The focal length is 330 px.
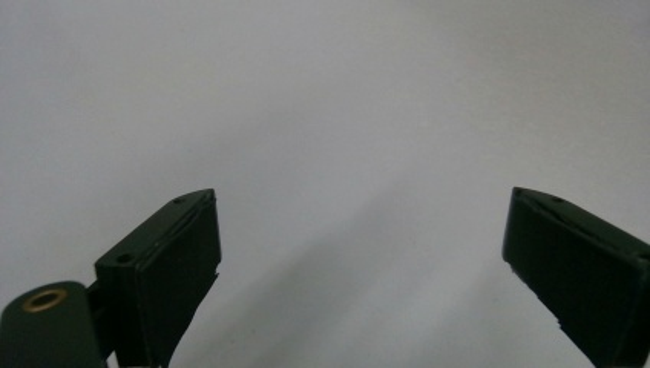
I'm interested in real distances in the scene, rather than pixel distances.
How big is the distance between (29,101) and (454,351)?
0.811 ft

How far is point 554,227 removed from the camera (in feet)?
0.248

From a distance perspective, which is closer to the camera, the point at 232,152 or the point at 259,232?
the point at 259,232

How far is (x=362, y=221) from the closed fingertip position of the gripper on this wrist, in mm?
43

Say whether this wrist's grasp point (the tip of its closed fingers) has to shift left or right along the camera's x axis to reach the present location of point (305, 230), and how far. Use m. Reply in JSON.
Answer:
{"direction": "left", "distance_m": 0.018}

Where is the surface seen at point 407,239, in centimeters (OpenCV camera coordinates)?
(3.7, 2.5, 15.1)

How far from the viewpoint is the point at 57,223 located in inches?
5.83

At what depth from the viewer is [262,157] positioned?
0.171 meters

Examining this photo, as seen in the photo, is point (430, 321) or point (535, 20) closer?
point (430, 321)

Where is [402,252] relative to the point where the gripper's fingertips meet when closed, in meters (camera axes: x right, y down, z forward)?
(0.025, 0.023, 0.034)

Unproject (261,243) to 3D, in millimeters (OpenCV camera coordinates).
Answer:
(-28, 26, 148)

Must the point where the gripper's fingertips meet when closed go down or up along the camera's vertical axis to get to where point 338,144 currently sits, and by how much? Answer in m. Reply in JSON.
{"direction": "up", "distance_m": 0.028}

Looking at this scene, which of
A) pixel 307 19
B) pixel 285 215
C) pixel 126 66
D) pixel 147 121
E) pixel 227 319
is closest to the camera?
pixel 227 319

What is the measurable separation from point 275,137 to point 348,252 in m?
0.073

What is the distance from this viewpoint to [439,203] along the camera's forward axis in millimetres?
161

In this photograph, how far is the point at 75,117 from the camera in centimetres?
17.9

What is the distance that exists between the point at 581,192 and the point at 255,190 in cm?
16.4

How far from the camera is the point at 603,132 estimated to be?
0.618ft

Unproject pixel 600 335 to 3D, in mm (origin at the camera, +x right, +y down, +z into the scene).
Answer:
(56, 31, 67)

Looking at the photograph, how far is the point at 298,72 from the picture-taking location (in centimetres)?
20.3

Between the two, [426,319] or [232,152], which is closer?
[426,319]

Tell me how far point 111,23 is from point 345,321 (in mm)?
237

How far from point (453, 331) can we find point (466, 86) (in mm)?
143

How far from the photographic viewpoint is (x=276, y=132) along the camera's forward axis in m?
0.179

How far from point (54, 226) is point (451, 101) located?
8.35 inches

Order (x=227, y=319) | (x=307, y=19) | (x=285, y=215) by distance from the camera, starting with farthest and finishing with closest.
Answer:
(x=307, y=19) > (x=285, y=215) > (x=227, y=319)

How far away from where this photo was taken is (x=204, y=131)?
6.99 inches
